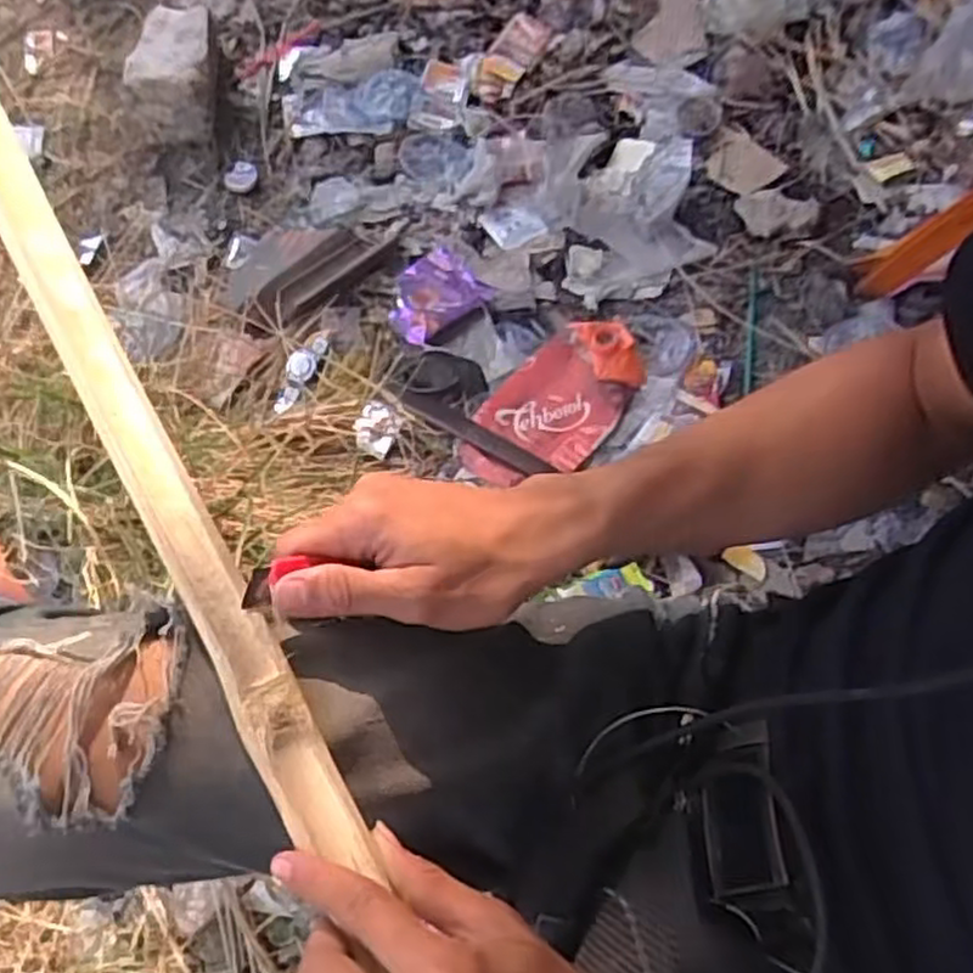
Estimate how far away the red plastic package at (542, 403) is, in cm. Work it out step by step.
Opposite edges: (483, 480), (631, 332)
Actual size ≈ 23.1 cm
Size in pixels = √((631 - 483)² + (480 - 332)²) = 209 px
Focal length ≈ 850 px
Distance = focal length × actual size / size in pixels = 850 × 23.1 / 209 = 93.9 cm
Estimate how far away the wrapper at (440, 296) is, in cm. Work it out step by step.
Opposite edges: (391, 325), (472, 268)
Actual size ≈ 11.7 cm
Size in pixels = √((472 - 391)² + (325 - 268)²) = 99 px
Distance = focal length × actual size / size in pixels = 850 × 11.7 / 99 = 100.5 cm
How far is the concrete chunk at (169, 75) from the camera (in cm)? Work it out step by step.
Opposite edges: (169, 6), (169, 147)
Actual size ≈ 17.8 cm
Size in pixels = 147 - 6 = 141 px
Distance = focal length × actual size / size in pixels = 850 × 17.8 / 141 = 107.3 cm
